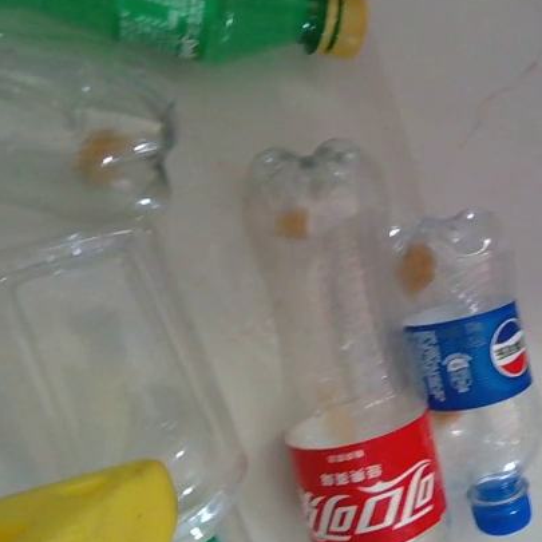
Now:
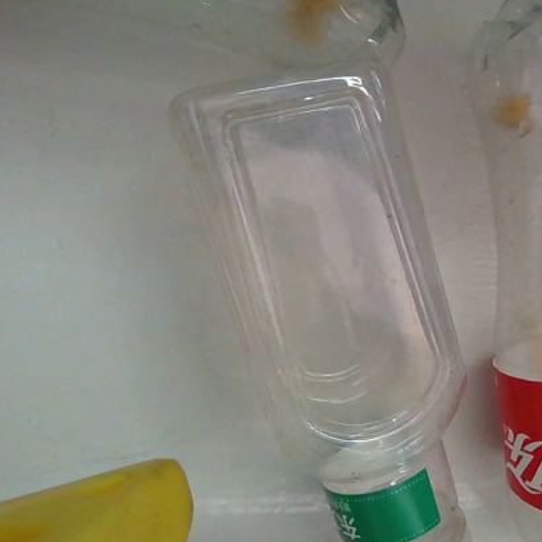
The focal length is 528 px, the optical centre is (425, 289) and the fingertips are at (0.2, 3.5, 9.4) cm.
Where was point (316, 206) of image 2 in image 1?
[95, 334]
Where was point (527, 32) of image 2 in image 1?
[277, 179]
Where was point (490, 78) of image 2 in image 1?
[256, 212]
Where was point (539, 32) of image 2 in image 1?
[285, 180]
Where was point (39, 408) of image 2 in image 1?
out of view
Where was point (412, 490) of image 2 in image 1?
out of view
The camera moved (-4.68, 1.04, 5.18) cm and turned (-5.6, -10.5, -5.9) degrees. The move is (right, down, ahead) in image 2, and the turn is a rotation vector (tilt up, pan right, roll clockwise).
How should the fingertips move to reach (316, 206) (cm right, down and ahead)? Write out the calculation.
Match in image 1: (95, 334)
Lens distortion: small
Corrected for the turn = (95, 334) rotated by (5.6, 10.5, 5.9) degrees = (217, 254)
Shift in x = 217 − 316 = -99 px
Pixels from centre = 217 − 425 = -208 px
Depth = (focal length × move right − pixels from centre × move ahead) / shift = (528 × (-4.68) − (-208) × 5.18) / (-99) = (-2471.04 − (-1077.44)) / (-99) = -1393.6 / (-99) = 14.1 cm
Right of the camera = (x − centre x) × depth / focal length = (316 − 425) × 14.1 / 528 = -2.9 cm
Down from the camera = (y − centre y) × depth / focal length = (206 − 289) × 14.1 / 528 = -2.2 cm
Offset = (right, down, depth) − fingertips = (-2.9, -2.2, 14.1) − (0.2, 3.5, 9.4) = (-3.1, -5.7, 4.7) cm
Is that point where the fingertips would close? no
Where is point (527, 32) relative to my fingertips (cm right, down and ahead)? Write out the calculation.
Match in image 1: (277, 179)
Lens distortion: small
Corrected for the turn = (277, 179) rotated by (5.6, 10.5, 5.9) degrees = (389, 119)
Shift in x = 389 − 527 = -138 px
Pixels from centre = 389 − 425 = -36 px
Depth = (focal length × move right − pixels from centre × move ahead) / shift = (528 × (-4.68) − (-36) × 5.18) / (-138) = (-2471.04 − (-186.48)) / (-138) = -2284.56 / (-138) = 16.6 cm
Right of the camera = (x − centre x) × depth / focal length = (527 − 425) × 16.6 / 528 = 3.2 cm
Down from the camera = (y − centre y) × depth / focal length = (32 − 289) × 16.6 / 528 = -8.1 cm
Offset = (right, down, depth) − fingertips = (3.2, -8.1, 16.6) − (0.2, 3.5, 9.4) = (3.0, -11.6, 7.2) cm
Is that point where the fingertips would close? no
